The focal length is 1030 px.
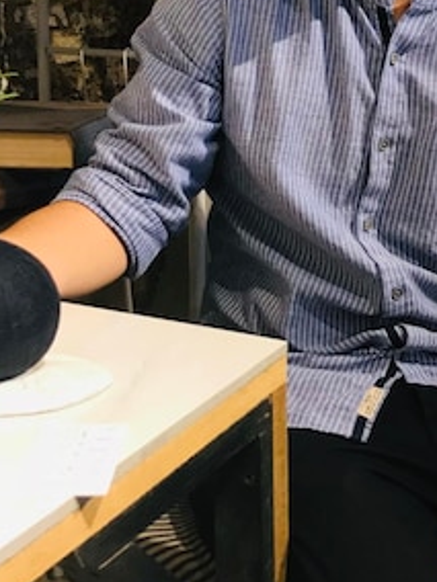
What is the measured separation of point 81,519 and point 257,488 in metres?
0.26

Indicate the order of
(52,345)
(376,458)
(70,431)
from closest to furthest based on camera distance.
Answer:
(70,431) → (52,345) → (376,458)

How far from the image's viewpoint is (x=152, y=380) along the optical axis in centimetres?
81

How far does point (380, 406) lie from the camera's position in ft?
3.66

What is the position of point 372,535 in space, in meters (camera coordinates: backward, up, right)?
(-0.97, -0.23, 0.14)

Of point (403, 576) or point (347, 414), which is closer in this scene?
point (403, 576)

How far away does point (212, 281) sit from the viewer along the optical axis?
4.12ft

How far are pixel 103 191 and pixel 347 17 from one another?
1.15 feet

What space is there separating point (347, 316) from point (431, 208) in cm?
16

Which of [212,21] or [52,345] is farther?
[212,21]

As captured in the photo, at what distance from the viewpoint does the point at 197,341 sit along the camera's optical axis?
2.93ft

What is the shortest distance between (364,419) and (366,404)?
18 mm

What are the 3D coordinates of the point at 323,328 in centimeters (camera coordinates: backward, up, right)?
(-117, -4, 12)

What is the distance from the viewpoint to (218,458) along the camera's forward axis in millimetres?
806

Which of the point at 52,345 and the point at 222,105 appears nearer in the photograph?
the point at 52,345

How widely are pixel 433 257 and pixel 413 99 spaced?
183mm

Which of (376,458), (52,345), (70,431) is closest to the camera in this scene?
(70,431)

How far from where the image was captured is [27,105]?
4.78 ft

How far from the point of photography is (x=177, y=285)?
175 cm

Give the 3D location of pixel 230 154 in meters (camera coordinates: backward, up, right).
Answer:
(-1.20, 0.16, 0.01)

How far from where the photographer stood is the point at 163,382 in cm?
81

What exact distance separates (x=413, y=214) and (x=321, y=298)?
0.14 meters

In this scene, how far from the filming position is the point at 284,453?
0.91m
